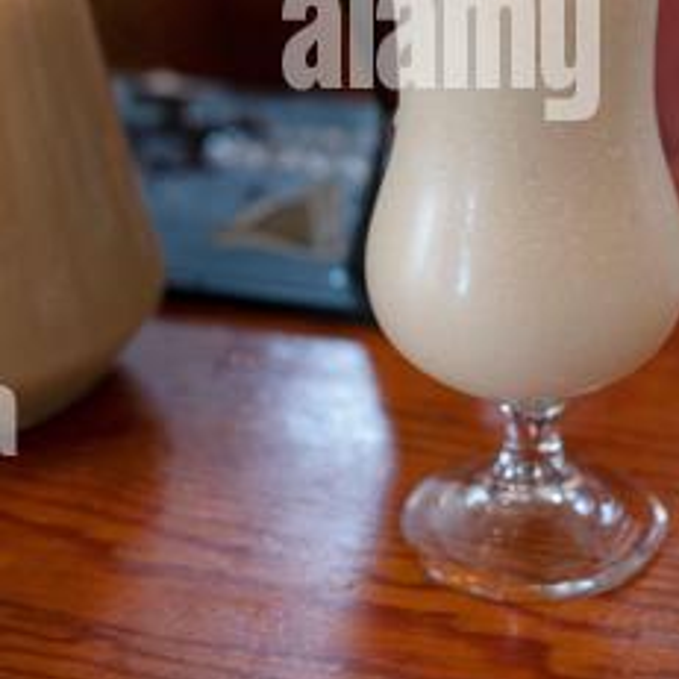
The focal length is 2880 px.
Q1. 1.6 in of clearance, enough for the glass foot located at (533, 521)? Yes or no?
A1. no

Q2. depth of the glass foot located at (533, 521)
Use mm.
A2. 768 mm

